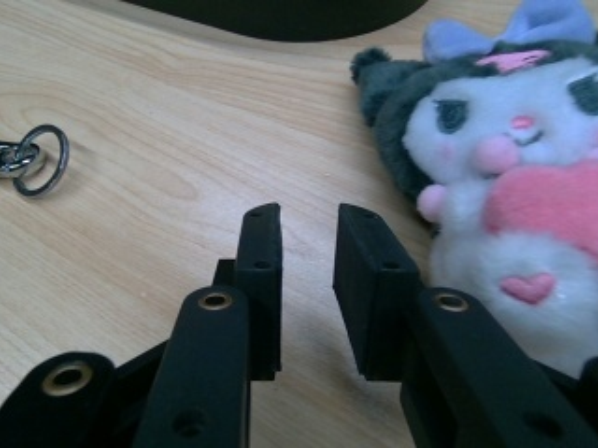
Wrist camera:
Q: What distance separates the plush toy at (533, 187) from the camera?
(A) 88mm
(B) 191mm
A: (A) 88mm
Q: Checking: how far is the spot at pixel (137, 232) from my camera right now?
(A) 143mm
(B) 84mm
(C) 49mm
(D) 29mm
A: (A) 143mm
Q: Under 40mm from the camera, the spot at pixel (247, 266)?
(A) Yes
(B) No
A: (B) No
